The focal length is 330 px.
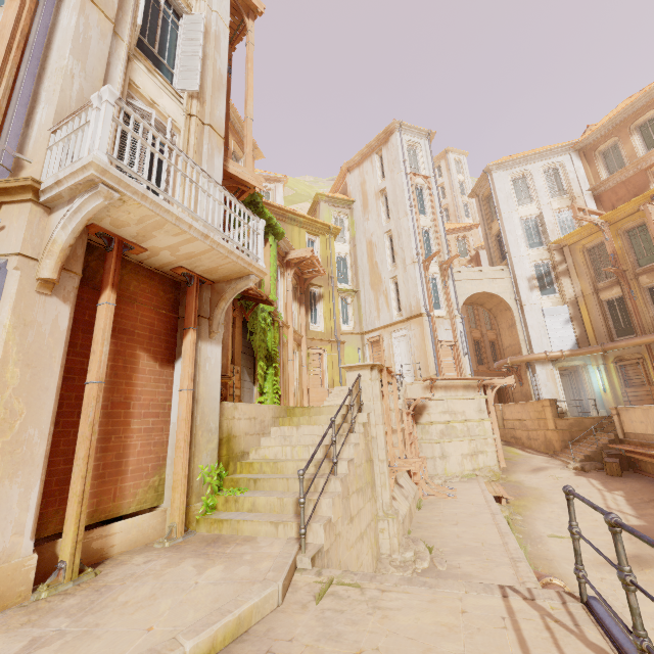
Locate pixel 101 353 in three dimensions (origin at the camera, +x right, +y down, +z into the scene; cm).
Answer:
(-297, 34, 432)

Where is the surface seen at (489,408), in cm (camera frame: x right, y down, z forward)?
(936, 467, 1878)

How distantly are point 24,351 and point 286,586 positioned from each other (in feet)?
12.8

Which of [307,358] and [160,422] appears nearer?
[160,422]

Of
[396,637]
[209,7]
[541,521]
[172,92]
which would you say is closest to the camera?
[396,637]

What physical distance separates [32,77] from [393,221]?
23017 mm

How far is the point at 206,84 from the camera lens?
8008 mm

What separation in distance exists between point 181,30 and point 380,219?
19.9 m

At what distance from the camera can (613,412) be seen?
52.7ft

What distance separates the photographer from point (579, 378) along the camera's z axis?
23.4m

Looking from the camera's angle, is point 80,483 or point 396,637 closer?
point 396,637

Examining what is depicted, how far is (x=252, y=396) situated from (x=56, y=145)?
10449 millimetres

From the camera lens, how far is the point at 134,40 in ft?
20.8

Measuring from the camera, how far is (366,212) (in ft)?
90.8

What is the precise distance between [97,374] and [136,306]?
157cm

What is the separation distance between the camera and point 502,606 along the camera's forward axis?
3.10m

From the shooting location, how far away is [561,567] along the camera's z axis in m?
9.27

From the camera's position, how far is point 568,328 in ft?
73.9

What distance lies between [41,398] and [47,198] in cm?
238

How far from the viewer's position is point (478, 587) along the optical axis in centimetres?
345

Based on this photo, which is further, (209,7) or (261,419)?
(209,7)

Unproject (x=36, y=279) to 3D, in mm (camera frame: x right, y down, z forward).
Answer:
(-3456, -565, 3887)

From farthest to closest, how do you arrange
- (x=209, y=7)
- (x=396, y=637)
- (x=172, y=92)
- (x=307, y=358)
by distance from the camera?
(x=307, y=358)
(x=209, y=7)
(x=172, y=92)
(x=396, y=637)
